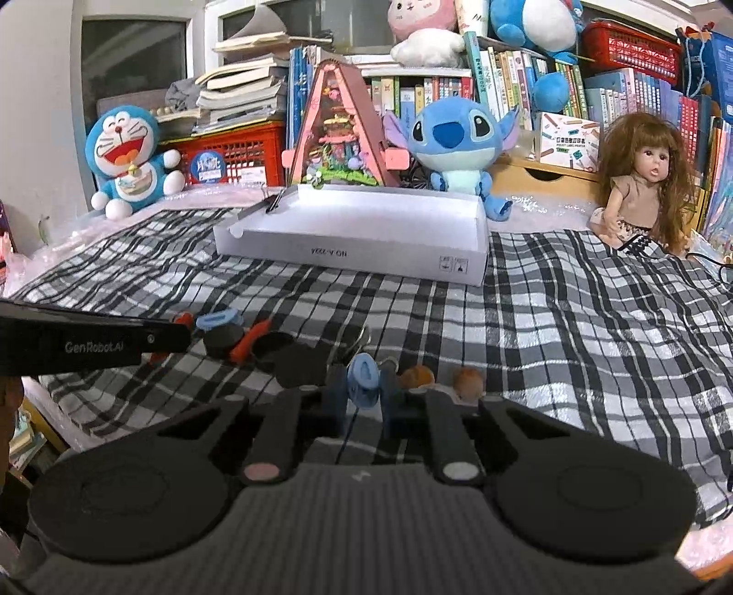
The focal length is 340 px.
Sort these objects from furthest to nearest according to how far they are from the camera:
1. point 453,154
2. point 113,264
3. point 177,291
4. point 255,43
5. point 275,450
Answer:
1. point 255,43
2. point 453,154
3. point 113,264
4. point 177,291
5. point 275,450

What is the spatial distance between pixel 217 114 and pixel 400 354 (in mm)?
634

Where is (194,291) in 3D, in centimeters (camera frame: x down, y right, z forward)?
(0.0, -16.3, 30.3)

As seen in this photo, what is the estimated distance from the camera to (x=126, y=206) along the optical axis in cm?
56.9

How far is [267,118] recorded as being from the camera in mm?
560

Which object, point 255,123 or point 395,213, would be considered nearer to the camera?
point 395,213

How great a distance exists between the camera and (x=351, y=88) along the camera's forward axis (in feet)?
1.489

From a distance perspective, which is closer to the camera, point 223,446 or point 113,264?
point 223,446

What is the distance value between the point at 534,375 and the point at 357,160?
0.422m

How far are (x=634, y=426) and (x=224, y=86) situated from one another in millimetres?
782

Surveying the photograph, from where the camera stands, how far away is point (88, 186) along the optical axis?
53.4 cm

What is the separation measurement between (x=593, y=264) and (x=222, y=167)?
70.0cm

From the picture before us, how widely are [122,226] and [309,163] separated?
0.375 metres

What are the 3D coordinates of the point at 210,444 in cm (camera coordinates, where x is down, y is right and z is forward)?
(3.2, -3.2, 6.1)

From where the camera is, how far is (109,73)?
50.8cm

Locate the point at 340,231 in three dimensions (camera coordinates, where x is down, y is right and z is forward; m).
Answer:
(-0.076, -0.028, 0.424)

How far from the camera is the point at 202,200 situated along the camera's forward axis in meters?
0.603

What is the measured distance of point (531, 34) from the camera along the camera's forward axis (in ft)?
1.429

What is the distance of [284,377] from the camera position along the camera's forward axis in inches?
7.89

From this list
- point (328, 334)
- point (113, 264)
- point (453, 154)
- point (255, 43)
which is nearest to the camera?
point (328, 334)

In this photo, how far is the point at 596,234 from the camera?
1.429ft

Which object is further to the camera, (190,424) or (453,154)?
(453,154)

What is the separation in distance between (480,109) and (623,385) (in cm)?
42.1
